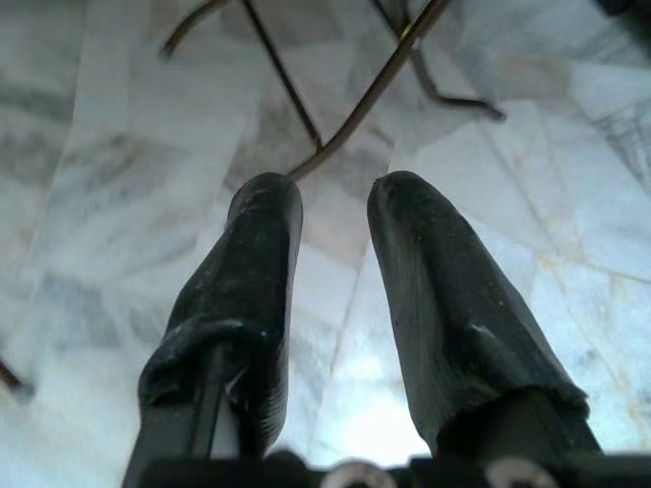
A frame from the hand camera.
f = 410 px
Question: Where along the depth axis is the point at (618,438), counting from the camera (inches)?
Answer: 27.4 in

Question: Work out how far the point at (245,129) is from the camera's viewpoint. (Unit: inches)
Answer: 34.2 in

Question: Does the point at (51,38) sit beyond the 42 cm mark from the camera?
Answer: yes

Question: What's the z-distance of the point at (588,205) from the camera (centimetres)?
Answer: 85.2 cm

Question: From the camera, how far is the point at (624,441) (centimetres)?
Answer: 69.4 cm

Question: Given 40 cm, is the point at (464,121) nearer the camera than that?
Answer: no

